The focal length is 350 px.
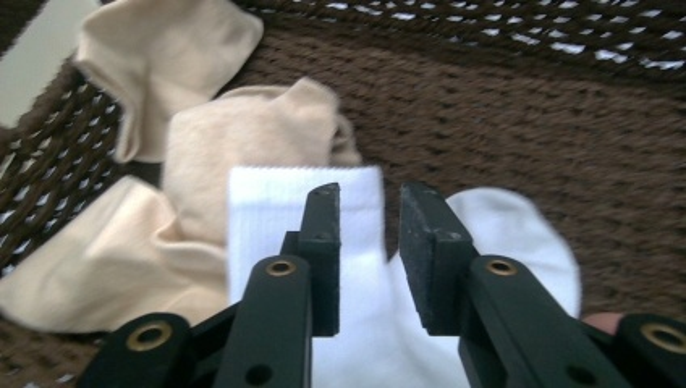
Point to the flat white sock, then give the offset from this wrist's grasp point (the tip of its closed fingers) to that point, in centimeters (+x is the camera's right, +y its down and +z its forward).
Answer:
[259, 210], offset (-4.4, -0.1, 3.7)

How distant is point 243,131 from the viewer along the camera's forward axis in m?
0.164

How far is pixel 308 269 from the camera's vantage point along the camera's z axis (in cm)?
7.2

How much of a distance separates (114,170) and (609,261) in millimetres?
272

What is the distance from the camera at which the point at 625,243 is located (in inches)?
6.70

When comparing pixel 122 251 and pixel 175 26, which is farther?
pixel 175 26

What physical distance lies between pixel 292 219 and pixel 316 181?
0.78 inches

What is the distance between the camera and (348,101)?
0.736ft

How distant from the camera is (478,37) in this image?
0.223 meters

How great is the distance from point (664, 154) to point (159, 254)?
26.1cm

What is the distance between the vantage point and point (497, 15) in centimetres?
20.8

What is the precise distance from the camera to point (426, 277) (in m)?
0.079

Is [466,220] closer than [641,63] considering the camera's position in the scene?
Yes

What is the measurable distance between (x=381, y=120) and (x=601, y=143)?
0.399ft

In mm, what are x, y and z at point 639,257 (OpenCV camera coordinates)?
(143, 30, 167)

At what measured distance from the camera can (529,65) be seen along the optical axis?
214 millimetres

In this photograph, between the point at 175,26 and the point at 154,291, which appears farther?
the point at 175,26

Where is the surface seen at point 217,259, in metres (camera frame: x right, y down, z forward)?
(-0.056, 0.029, 0.158)
